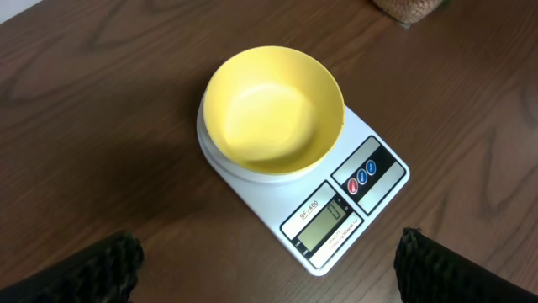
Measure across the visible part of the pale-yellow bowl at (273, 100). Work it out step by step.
True size ≈ 12.2 cm
Opposite edges: (203, 110), (344, 110)
Size in pixels = 344 − 203 = 141 px
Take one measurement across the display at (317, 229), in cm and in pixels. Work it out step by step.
True size ≈ 5.1 cm
Opposite edges: (304, 244), (340, 206)
Size in pixels = √((340 − 304)² + (244 − 206)²) = 52 px
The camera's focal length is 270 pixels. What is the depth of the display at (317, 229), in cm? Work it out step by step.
Distance = focal length × true size ÷ size in pixels = 270 × 5.1 ÷ 52 = 26.5 cm
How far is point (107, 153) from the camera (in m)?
0.293
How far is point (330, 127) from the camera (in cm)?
25.3
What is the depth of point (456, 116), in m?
0.334
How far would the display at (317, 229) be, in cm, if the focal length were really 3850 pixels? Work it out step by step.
Distance = focal length × true size ÷ size in pixels = 3850 × 5.1 ÷ 52 = 377.6 cm
